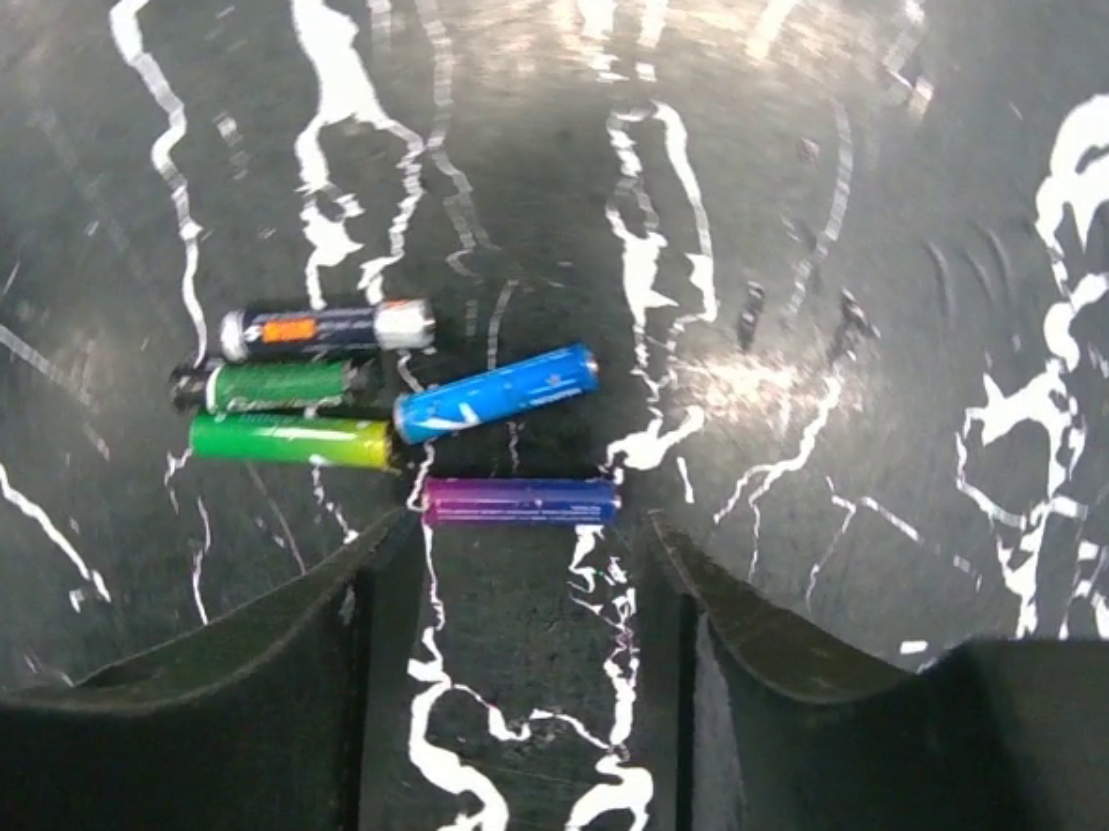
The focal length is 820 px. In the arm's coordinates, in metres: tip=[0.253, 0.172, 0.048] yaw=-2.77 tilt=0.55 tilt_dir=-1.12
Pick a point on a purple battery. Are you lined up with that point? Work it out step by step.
Purple battery: pixel (520, 501)
Where the gripper would land: (536, 457)
Gap right in the image ≈ -0.003 m
Gap up in the image ≈ -0.007 m
Image right, in the arm's axes = (cos(yaw), sin(yaw)) = (cos(-2.77), sin(-2.77)) = (-0.932, -0.363)
Image up, in the arm's axes = (-sin(yaw), cos(yaw)) = (0.363, -0.932)
Move = gap right × image right + gap up × image up = -0.003 × (-0.932, -0.363) + (-0.007) × (0.363, -0.932) = (0.000, 0.008) m
Target = tip + move = (0.253, 0.172) + (0.000, 0.008) = (0.253, 0.180) m
Length of the move = √(0.000² + 0.008²) = 0.008 m
Lined up (within 0.02 m)? 0.008 < 0.02, so yes
